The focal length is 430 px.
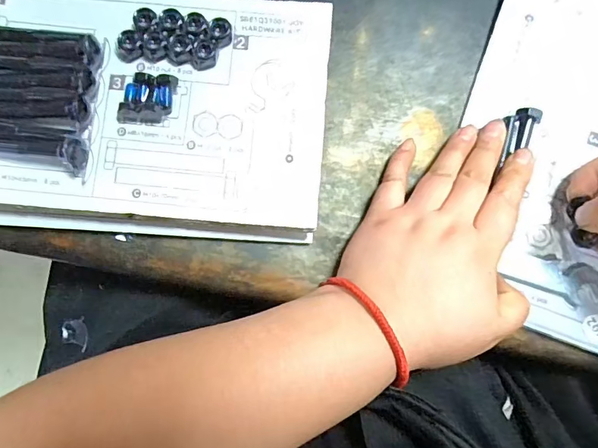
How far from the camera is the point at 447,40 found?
317mm

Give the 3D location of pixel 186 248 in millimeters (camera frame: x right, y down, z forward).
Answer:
(-76, 16, 283)

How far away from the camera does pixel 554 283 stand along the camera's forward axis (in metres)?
0.292

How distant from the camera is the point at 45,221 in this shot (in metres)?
0.270

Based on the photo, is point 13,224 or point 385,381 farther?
point 13,224

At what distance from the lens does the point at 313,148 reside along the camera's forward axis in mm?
279

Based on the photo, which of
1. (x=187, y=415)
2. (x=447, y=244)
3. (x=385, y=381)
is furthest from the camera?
(x=447, y=244)

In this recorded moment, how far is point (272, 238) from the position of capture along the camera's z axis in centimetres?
28.0

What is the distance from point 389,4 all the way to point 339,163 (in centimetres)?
12.6

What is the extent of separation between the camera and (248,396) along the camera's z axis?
0.203m

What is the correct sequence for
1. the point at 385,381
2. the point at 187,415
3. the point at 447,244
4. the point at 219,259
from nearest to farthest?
the point at 187,415 → the point at 385,381 → the point at 447,244 → the point at 219,259

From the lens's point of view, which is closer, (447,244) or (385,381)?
(385,381)

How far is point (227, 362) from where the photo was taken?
21.1 centimetres

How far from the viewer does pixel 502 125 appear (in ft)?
0.976

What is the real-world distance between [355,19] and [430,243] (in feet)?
0.566

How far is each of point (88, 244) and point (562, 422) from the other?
345 mm

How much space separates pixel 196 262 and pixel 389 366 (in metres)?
0.136

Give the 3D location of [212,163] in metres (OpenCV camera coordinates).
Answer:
(-0.055, -0.038, 0.270)

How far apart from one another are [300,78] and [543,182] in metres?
0.178

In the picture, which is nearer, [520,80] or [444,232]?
[444,232]

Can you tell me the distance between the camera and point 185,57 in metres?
0.273

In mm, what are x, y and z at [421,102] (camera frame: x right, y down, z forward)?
(85, -85, 310)

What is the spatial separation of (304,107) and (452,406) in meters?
0.216
